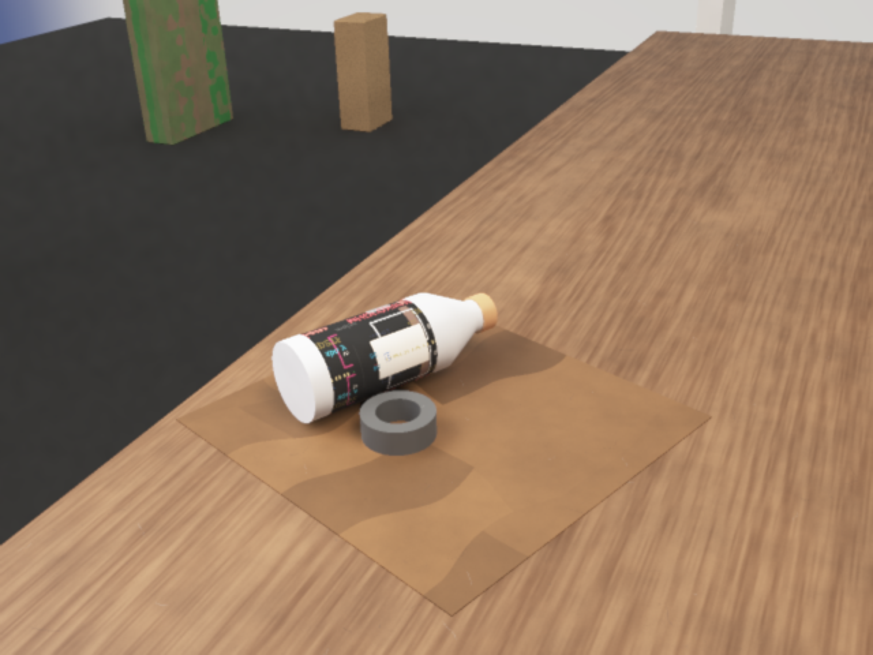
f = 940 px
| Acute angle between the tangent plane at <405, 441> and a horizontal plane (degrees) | 90° |
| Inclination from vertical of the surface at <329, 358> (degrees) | 47° |
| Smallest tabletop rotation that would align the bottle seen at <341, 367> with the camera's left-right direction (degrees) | 37° |
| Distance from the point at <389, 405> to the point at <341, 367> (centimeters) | 4.5 cm |
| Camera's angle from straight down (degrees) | 62° |
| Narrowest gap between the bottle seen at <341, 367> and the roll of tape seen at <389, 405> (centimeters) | 0.7 cm |
